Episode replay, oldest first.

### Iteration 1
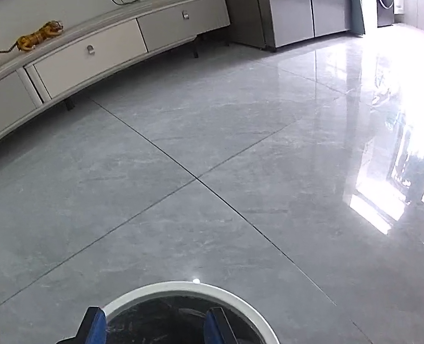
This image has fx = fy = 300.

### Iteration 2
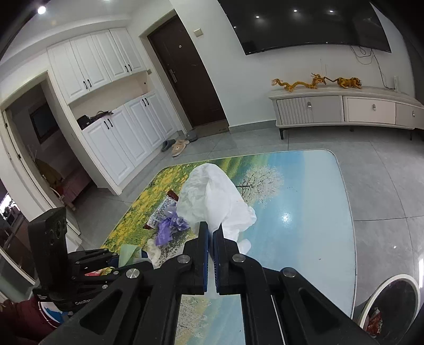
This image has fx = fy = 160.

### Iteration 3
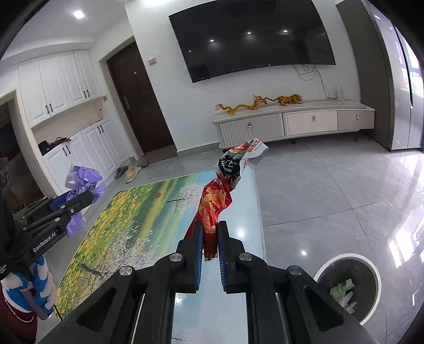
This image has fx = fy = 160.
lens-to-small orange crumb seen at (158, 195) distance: 0.52 meters
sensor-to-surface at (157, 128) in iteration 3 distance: 2.52 meters
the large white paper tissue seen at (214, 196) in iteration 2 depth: 0.14 meters
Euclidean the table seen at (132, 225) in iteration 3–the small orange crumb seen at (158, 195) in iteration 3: 0.13 meters
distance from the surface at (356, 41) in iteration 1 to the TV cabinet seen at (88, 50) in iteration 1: 1.79 meters
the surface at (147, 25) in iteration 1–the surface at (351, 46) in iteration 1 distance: 1.32 meters
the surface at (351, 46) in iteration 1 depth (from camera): 1.76 meters
